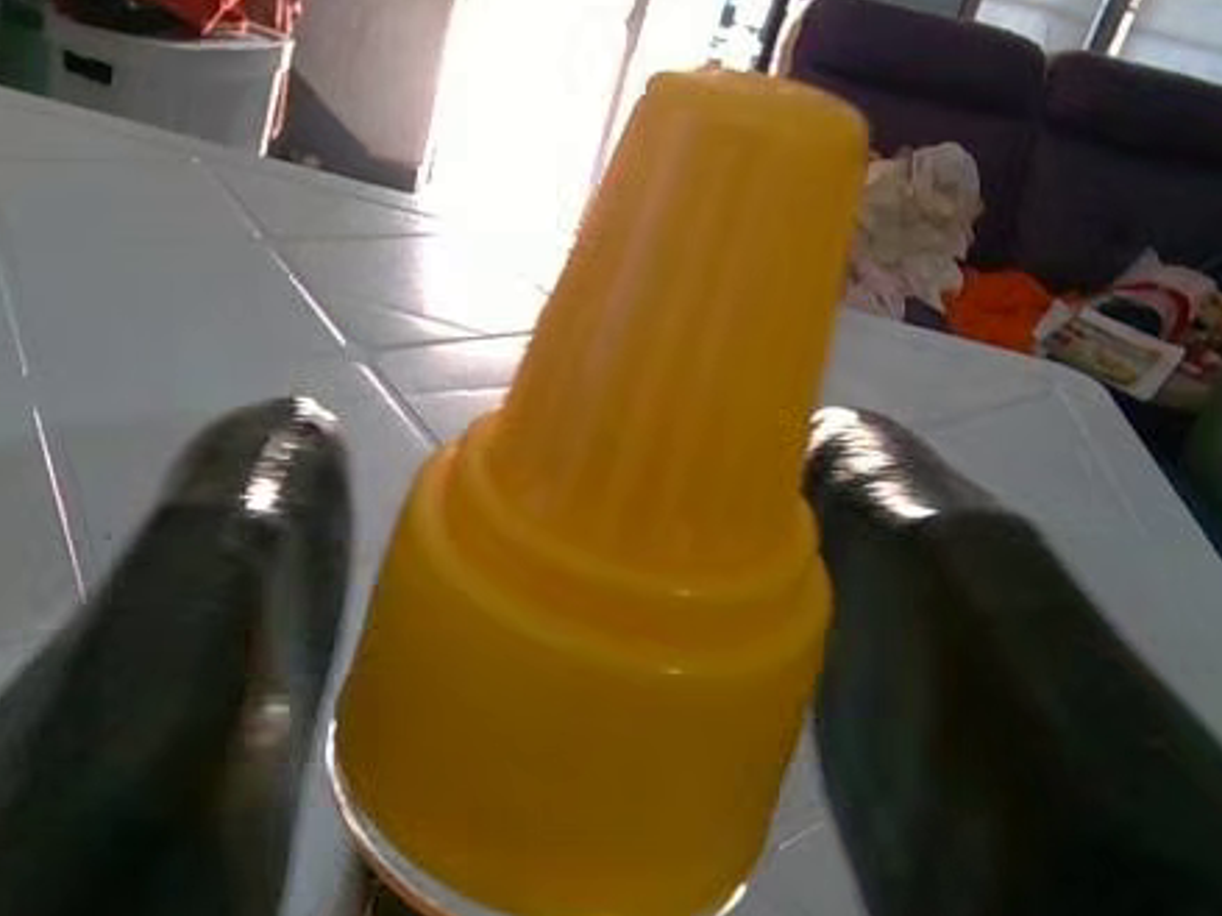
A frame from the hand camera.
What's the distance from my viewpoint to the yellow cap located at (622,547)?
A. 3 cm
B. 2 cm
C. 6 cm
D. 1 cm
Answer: C
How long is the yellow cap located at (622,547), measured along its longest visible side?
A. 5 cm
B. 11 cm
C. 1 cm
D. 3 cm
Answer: A
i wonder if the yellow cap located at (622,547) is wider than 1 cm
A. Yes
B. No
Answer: A
